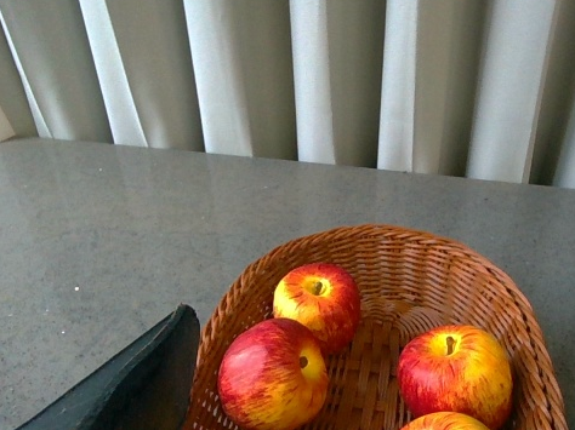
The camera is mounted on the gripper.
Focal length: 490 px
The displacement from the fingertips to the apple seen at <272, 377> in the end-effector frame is 5.3 centimeters left, 15.8 centimeters down and 12.6 centimeters forward.
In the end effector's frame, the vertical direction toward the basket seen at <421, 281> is down.
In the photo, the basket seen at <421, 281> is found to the right of the gripper.
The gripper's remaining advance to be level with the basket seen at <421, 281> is 27.8 centimeters.
